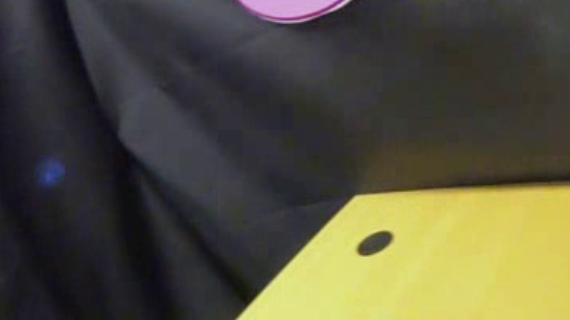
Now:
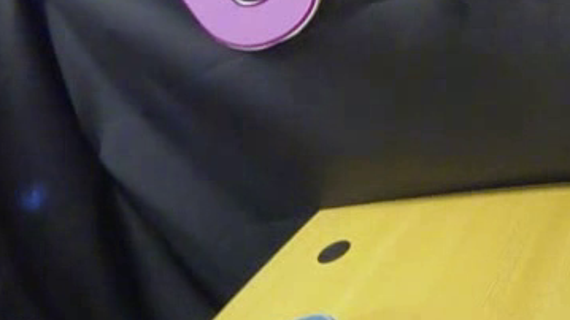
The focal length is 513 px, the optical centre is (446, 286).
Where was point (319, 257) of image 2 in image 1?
[359, 248]
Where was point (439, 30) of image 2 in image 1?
[504, 9]
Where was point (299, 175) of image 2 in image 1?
[335, 156]
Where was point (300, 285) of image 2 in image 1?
[339, 280]
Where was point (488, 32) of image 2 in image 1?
[561, 13]
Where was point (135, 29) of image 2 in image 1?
[160, 0]
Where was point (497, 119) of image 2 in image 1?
[564, 108]
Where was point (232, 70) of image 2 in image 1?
[267, 44]
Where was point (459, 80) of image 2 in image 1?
[525, 63]
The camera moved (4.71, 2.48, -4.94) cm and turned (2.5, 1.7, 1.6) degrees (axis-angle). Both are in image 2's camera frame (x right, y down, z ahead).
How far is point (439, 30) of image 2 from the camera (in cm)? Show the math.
In image 1: (504, 9)
Lens distortion: too large to triangulate
Depth: about 51.9 cm
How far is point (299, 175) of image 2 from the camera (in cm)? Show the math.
In image 1: (335, 156)
Lens distortion: too large to triangulate
Depth: about 74.3 cm
